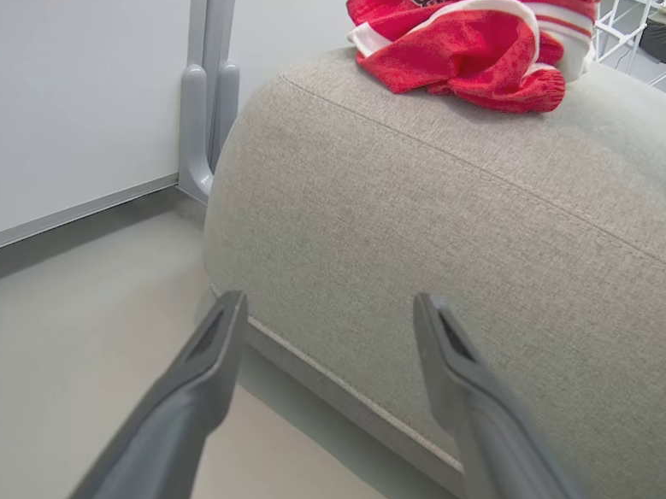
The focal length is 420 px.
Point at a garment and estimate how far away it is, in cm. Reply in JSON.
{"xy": [486, 45], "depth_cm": 27.5}
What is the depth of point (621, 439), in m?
0.253
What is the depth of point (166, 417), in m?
0.069
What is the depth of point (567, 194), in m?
0.257
